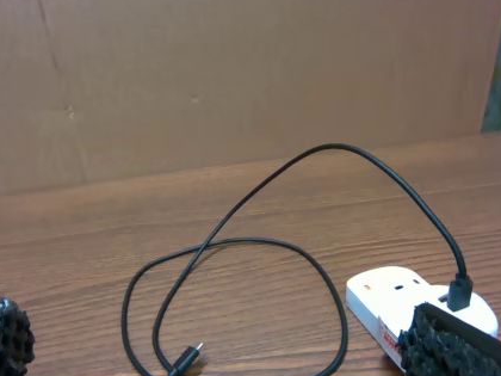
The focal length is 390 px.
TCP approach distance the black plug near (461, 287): 5 inches
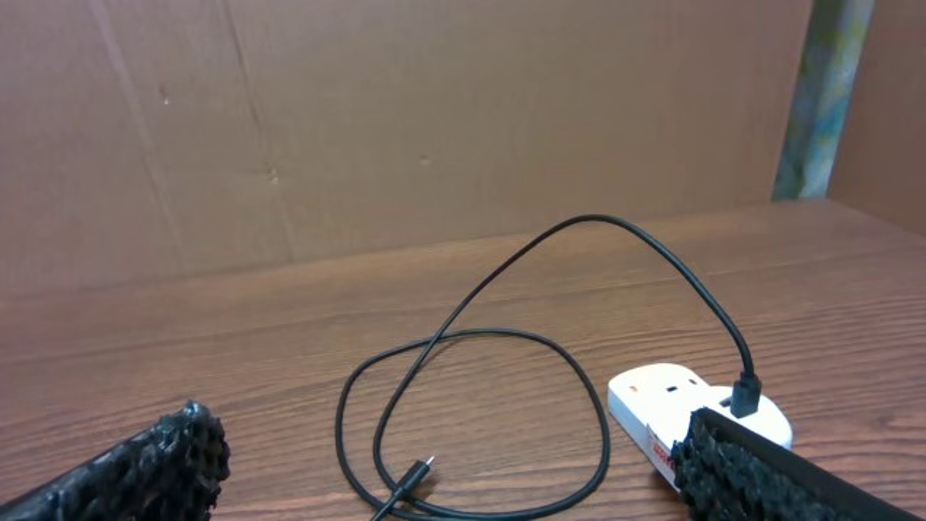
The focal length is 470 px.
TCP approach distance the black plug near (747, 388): 5 inches
